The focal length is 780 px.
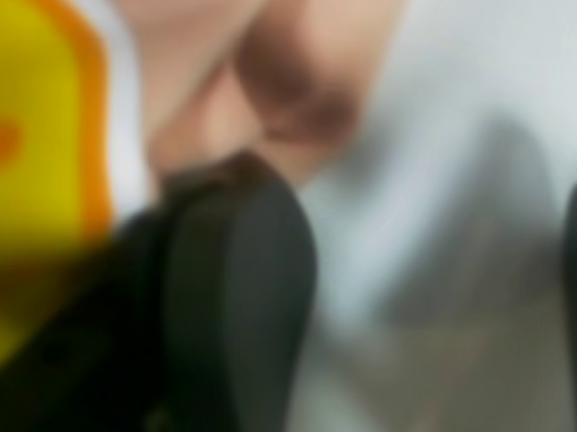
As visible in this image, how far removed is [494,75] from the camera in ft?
0.385

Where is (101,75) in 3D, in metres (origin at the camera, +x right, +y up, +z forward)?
(-0.025, 0.019, 0.117)

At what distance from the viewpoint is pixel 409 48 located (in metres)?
0.120

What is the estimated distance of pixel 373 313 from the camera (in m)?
0.124

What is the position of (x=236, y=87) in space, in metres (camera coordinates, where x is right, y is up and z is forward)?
(-0.007, 0.019, 0.121)

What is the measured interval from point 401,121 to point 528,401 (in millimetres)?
50

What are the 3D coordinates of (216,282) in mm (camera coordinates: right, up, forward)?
(-7, -7, 85)

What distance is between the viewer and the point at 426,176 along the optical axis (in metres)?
0.120

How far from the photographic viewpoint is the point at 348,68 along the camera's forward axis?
119mm

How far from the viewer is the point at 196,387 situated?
0.086 metres

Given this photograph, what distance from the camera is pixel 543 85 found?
0.382 ft

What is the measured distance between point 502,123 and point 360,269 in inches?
1.25

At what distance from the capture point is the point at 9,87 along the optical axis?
11.8cm

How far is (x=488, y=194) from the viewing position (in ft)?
0.388
